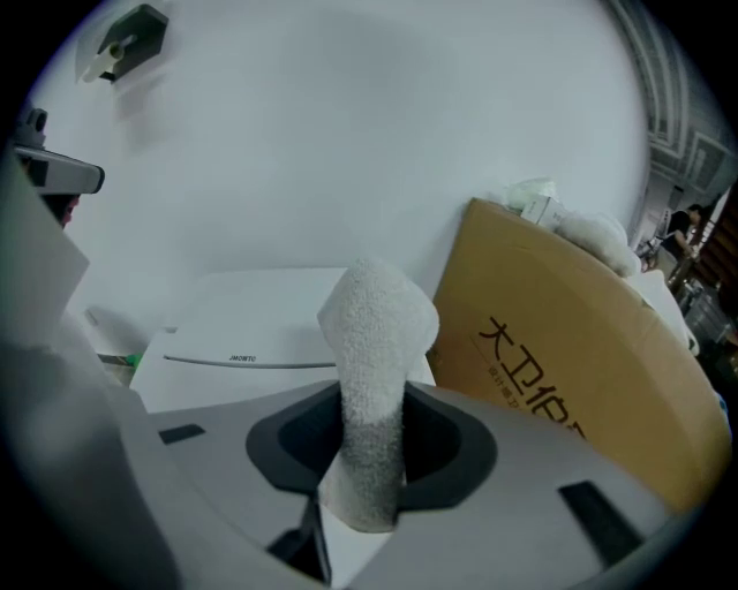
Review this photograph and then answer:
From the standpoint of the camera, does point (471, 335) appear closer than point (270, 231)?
No

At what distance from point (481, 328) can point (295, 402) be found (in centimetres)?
41.8

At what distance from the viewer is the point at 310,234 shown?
383 mm

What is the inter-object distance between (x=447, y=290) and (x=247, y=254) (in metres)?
0.554

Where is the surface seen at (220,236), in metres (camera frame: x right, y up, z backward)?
(-0.363, 0.143, -0.330)

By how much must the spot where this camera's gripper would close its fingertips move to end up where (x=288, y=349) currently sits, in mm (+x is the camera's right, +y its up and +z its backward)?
(-90, -10, -81)

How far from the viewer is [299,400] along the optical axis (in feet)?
0.233

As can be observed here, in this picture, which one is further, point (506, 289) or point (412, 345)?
point (506, 289)

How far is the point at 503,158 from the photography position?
0.326 meters

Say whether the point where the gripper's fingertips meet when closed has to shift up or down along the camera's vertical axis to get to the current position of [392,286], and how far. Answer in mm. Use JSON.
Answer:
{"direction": "up", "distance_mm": 59}

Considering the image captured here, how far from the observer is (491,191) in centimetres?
38.1

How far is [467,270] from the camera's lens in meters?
0.407

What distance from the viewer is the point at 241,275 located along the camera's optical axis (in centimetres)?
27.8

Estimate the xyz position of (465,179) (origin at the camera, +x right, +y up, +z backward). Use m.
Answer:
(0.234, 0.294, -0.357)

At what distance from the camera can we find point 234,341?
182 millimetres

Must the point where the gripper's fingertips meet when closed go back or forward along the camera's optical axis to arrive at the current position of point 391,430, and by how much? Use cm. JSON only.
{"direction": "back", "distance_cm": 2.8}

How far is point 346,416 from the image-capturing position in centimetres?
8.2

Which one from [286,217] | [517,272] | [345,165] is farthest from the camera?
[286,217]

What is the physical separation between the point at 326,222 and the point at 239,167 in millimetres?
227

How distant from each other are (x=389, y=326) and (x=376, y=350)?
0.051ft

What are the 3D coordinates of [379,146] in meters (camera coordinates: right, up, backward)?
(0.017, 0.308, -0.293)

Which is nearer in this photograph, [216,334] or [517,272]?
[216,334]

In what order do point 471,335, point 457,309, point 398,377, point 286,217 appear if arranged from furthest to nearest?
point 457,309, point 471,335, point 286,217, point 398,377

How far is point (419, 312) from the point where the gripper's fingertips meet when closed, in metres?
0.057

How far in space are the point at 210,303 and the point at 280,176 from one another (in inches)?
10.86

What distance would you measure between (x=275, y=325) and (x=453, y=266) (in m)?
0.451

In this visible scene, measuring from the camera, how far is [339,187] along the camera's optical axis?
332mm
